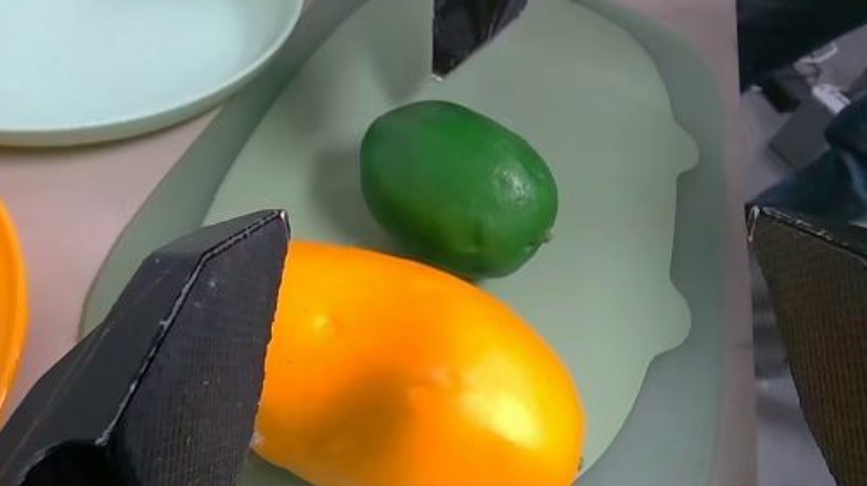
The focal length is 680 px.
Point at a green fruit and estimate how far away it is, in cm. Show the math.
Position in the image: (454, 185)
Edge pixels: (360, 150), (549, 227)
Size in pixels = sqrt((549 - 360)^2 + (227 - 150)^2) = 204 px
Physical size ≈ 6.1 cm
Distance from the camera = focal length * physical size / size in pixels = 680 * 6.1 / 204 = 20.3 cm
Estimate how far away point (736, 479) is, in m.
0.184
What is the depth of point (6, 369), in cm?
15.4
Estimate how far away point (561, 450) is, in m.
0.146
